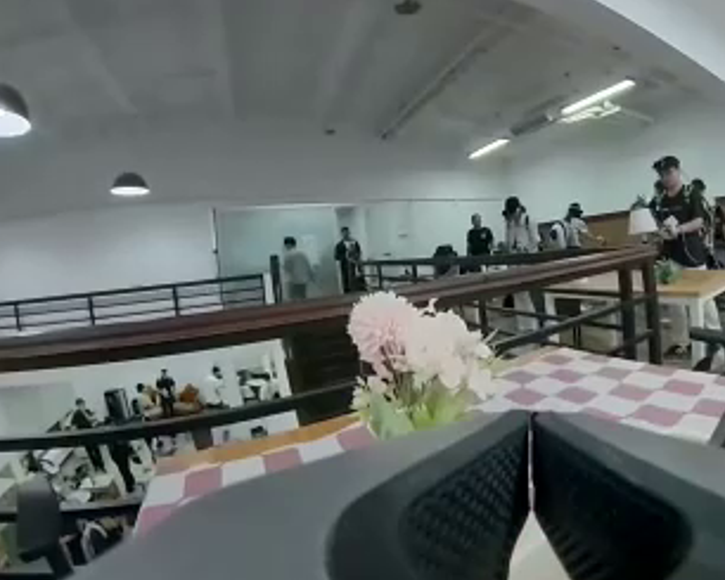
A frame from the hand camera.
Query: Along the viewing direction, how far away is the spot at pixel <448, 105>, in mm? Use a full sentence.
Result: The range from the camera to the spot at pixel <448, 105> is 4495 millimetres.
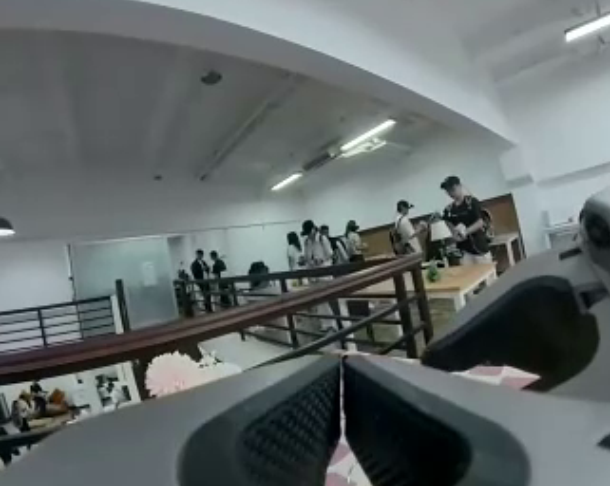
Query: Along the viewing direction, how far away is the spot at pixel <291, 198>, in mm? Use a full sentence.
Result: The range from the camera to the spot at pixel <291, 198> is 5737 millimetres.
